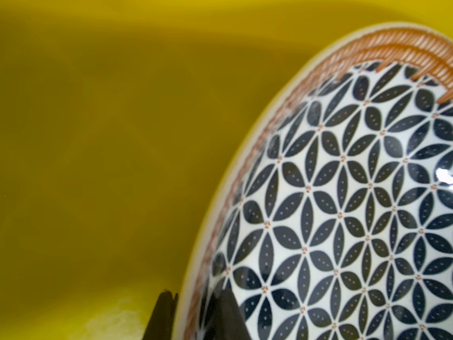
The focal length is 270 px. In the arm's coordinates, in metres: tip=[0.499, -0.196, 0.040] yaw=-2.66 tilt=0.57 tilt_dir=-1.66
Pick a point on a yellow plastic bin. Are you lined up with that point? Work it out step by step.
Yellow plastic bin: pixel (25, 48)
Spot straight below the gripper: (191, 311)
Gap right in the image: about -0.053 m
Gap up in the image: about 0.085 m
Image right, in the arm's axes = (cos(yaw), sin(yaw)) = (cos(-2.66), sin(-2.66)) = (-0.886, -0.463)
Image up, in the arm's axes = (-sin(yaw), cos(yaw)) = (0.463, -0.886)
Move = gap right * image right + gap up * image up = -0.053 * (-0.886, -0.463) + 0.085 * (0.463, -0.886) = (0.086, -0.051) m
Target = tip + move = (0.499, -0.196) + (0.086, -0.051) = (0.585, -0.247) m
Length of the move = sqrt(0.086^2 + (-0.051)^2) = 0.100 m
Lined up (within 0.02 m)? 0.100 >= 0.02, so no
